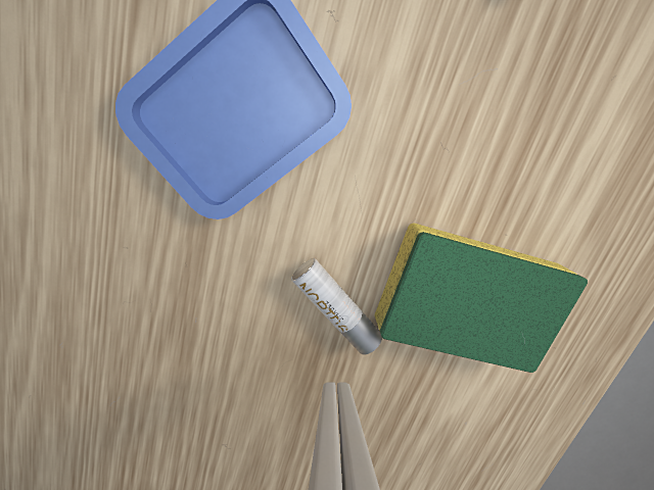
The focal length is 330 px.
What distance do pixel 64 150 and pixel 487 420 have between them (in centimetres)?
31.8

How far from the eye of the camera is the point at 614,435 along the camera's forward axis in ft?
4.550

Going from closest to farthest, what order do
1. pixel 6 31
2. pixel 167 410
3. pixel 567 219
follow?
pixel 6 31
pixel 567 219
pixel 167 410

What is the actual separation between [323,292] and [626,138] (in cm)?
18.6

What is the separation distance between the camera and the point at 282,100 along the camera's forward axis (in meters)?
0.166

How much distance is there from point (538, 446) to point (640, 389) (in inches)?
61.26

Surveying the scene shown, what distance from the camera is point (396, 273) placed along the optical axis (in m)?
0.190

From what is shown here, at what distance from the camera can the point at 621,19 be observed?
16.4cm

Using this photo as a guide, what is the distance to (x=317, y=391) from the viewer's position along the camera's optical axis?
0.755 ft

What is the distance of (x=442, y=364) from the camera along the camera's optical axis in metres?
0.227

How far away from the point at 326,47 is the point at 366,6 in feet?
0.083

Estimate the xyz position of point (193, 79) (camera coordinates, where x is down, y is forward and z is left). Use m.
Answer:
(-0.080, 0.161, 0.064)

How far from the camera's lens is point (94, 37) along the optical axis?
0.157 m

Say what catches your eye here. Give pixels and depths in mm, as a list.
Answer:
- tray [234, 103]: 166 mm
- battery [337, 306]: 189 mm
- sponge [475, 299]: 183 mm

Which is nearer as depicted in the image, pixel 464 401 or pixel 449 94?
pixel 449 94

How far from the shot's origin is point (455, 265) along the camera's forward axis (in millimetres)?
176

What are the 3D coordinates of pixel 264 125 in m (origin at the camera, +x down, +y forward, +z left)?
(-0.061, 0.170, 0.032)

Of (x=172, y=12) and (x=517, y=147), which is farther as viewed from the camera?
(x=517, y=147)
